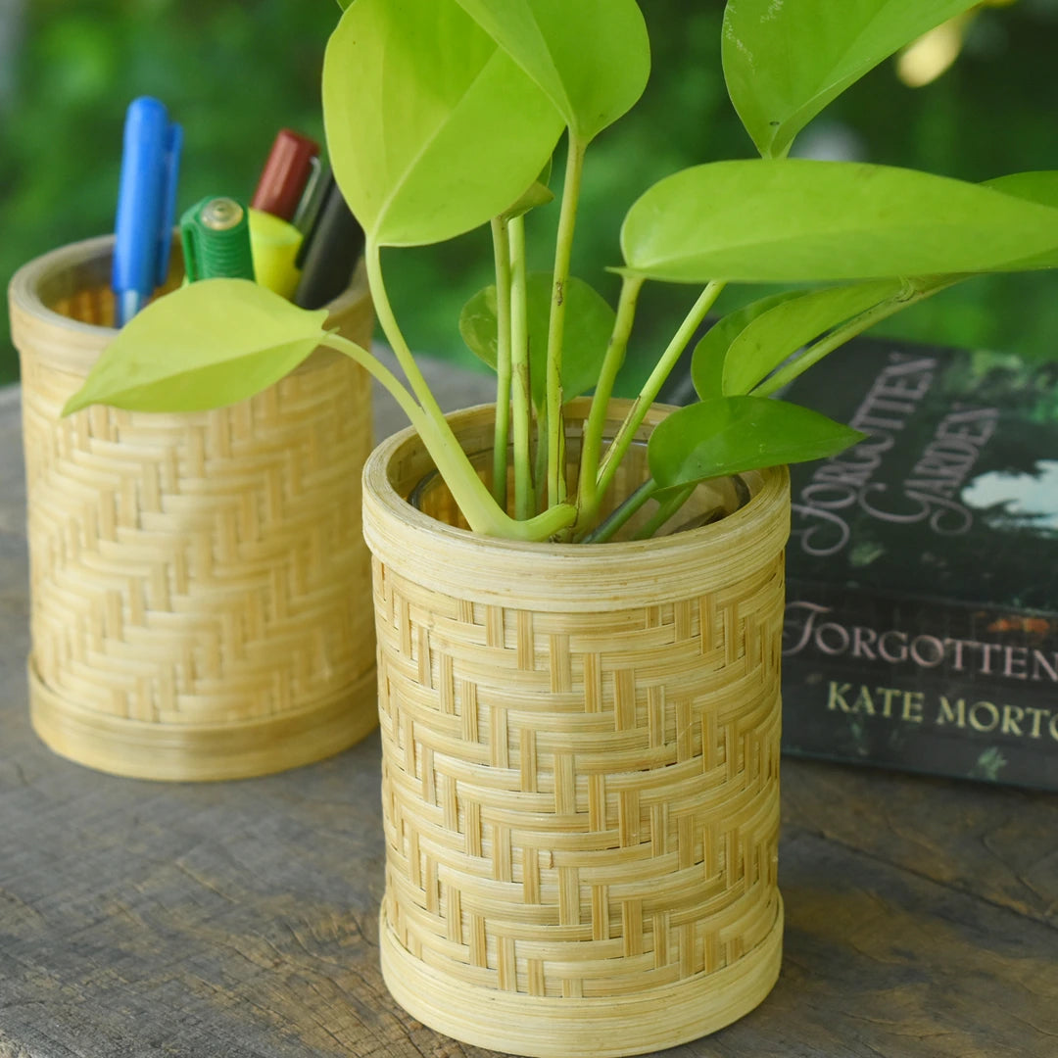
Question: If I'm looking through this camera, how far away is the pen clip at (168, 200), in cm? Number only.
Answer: 56.0

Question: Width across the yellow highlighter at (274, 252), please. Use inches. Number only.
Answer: 0.5

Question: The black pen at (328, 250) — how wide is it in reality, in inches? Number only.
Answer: 0.6

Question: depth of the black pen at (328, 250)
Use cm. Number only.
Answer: 54.3

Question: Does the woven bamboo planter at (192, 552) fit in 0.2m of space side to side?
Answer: yes

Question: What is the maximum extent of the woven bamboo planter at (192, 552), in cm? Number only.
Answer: 13.5

